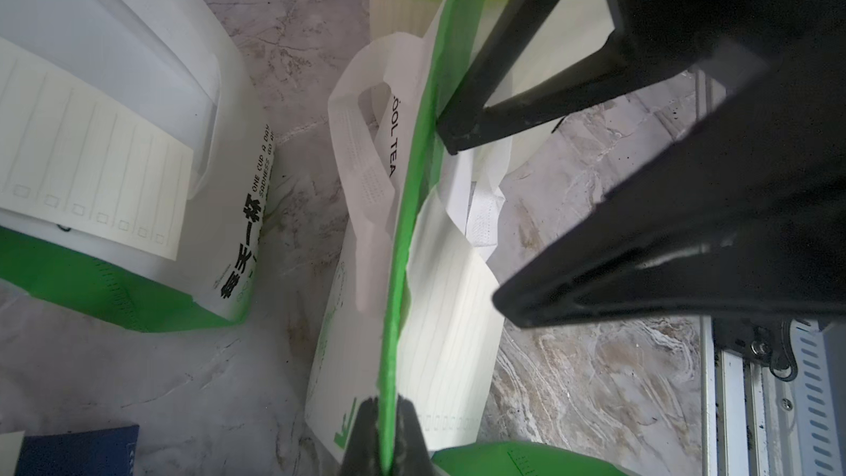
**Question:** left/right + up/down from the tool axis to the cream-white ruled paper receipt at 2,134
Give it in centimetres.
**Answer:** Left 15.5 centimetres, up 5.1 centimetres.

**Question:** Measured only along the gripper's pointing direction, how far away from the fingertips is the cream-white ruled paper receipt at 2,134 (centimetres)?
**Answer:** Approx. 8.0 centimetres.

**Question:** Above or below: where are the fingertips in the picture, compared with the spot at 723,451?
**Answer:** Above.

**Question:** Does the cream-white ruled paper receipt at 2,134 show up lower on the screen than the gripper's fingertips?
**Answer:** No.

